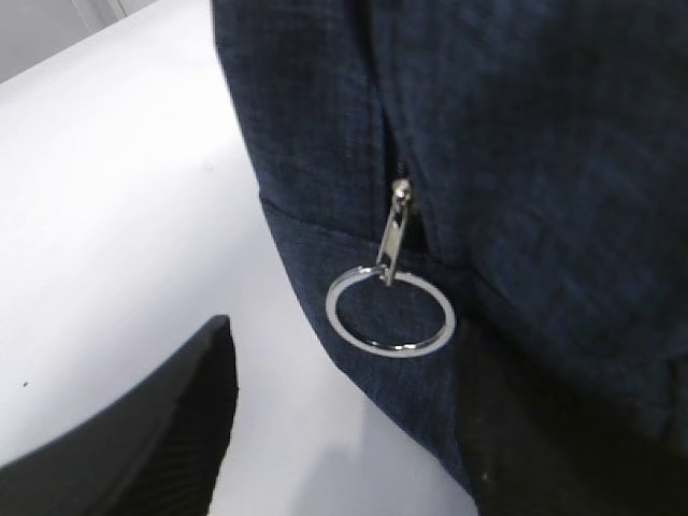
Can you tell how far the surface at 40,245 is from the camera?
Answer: Depth: 314 millimeters.
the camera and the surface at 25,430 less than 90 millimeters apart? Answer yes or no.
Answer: no
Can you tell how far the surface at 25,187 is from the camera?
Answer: I'd estimate 370 millimeters.
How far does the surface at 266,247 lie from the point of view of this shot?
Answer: I'd say 267 millimeters.
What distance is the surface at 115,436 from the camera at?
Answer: 75 millimeters.
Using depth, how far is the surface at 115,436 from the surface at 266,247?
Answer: They're about 194 millimeters apart.
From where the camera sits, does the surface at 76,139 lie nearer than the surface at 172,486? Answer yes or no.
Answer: no
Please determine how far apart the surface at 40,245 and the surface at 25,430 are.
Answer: It's about 129 millimeters.
